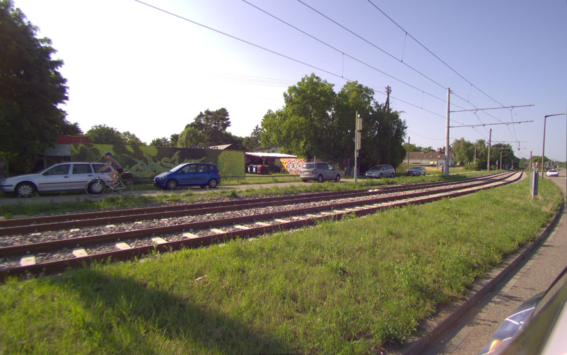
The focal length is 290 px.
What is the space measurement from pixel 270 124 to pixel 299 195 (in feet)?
99.2

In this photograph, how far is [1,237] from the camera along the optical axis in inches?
222

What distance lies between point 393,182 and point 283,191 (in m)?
12.2

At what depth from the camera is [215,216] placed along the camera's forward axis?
7.78m

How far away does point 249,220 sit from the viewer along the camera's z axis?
24.7ft

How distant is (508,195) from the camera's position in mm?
12120

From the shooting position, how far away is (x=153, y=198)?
411 inches

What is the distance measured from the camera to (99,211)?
8732mm

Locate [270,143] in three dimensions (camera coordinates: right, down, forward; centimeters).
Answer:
(-140, -435, 4304)

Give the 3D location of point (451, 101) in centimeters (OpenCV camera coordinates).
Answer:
(1966, -806, 3364)

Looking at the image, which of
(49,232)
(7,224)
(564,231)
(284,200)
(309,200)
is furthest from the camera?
(284,200)

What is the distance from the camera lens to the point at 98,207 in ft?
29.6

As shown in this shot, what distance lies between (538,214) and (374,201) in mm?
4930

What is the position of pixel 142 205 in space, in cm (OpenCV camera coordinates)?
(-454, 100, 969)

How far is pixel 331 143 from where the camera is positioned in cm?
3821

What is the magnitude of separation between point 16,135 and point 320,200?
28906mm

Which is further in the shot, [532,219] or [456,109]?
[456,109]

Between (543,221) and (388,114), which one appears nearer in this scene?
(543,221)

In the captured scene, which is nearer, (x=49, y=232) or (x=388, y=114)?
(x=49, y=232)

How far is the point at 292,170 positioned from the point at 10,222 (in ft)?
136

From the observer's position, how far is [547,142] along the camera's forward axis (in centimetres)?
3978

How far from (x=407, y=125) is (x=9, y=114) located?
41.7m

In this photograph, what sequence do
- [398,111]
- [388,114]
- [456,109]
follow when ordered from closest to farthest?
[456,109], [388,114], [398,111]
